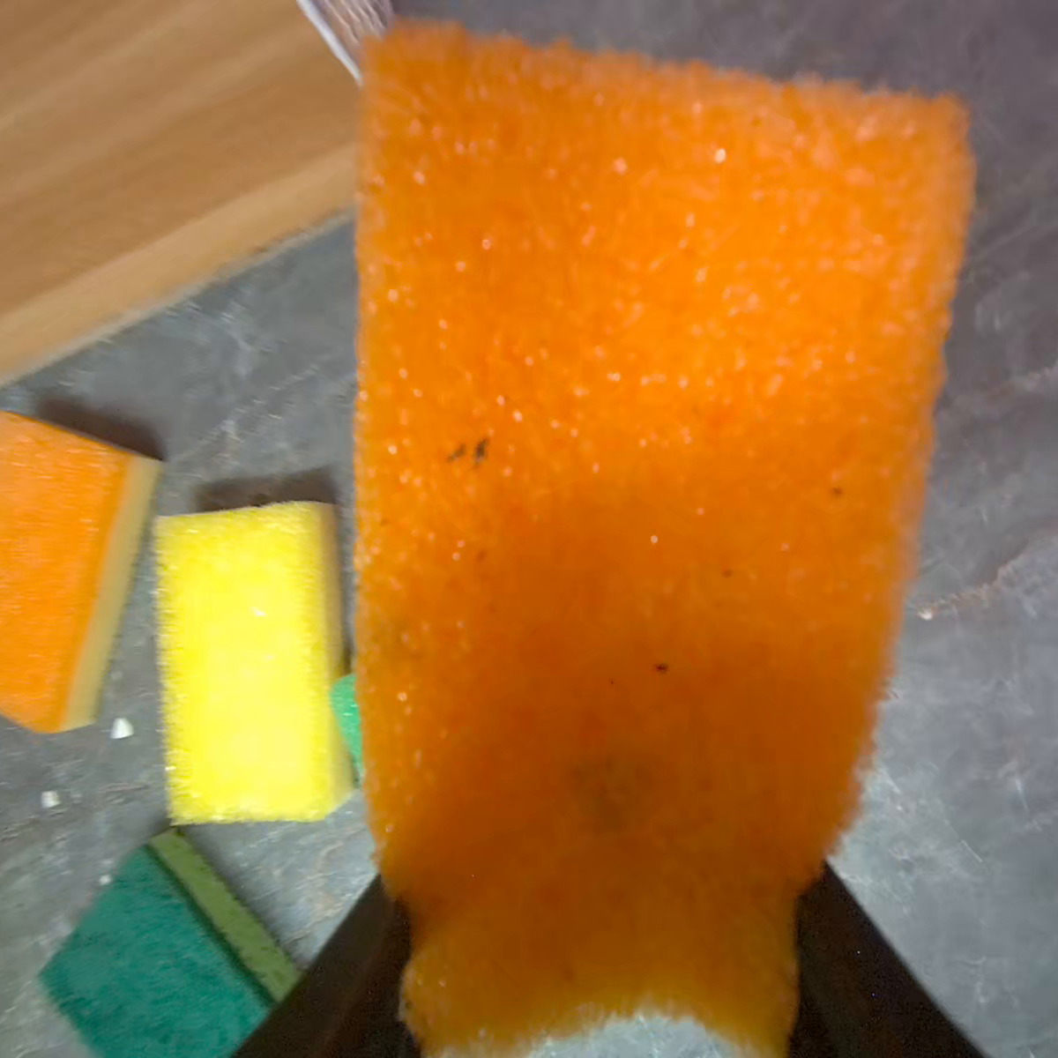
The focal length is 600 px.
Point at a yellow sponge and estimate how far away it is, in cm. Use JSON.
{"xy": [250, 626], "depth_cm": 23.3}
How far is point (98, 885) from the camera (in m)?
0.27
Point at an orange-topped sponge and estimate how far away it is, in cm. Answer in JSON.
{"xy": [56, 509], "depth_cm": 25.0}
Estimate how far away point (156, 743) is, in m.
0.26
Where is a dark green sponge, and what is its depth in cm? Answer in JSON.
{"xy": [157, 989], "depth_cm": 23.6}
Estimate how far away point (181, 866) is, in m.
0.25
